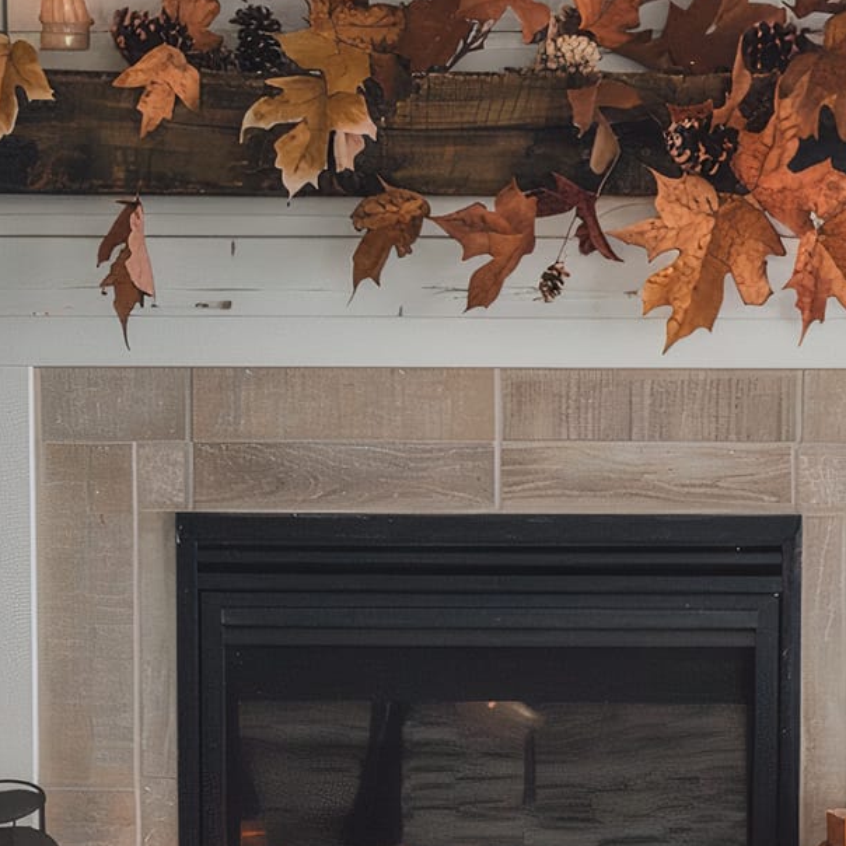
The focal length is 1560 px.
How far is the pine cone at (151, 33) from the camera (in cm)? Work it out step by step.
Opposite edges: (111, 37), (189, 37)
True size ~ 9.5 cm
Apparent size = 189 - 111 = 78 px
Distance from the camera = focal length * true size / apparent size = 1560 * 9.5 / 78 = 190.0 cm
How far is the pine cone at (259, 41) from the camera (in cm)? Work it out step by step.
Opposite edges: (259, 4), (259, 77)
True size ~ 8.8 cm
Apparent size = 77 - 4 = 73 px
Distance from the camera = focal length * true size / apparent size = 1560 * 8.8 / 73 = 188.1 cm
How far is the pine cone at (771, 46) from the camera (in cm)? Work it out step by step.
Opposite edges: (740, 43), (811, 44)
True size ~ 8.3 cm
Apparent size = sqrt((811 - 740)**2 + (44 - 43)**2) = 71 px
Distance from the camera = focal length * true size / apparent size = 1560 * 8.3 / 71 = 182.4 cm
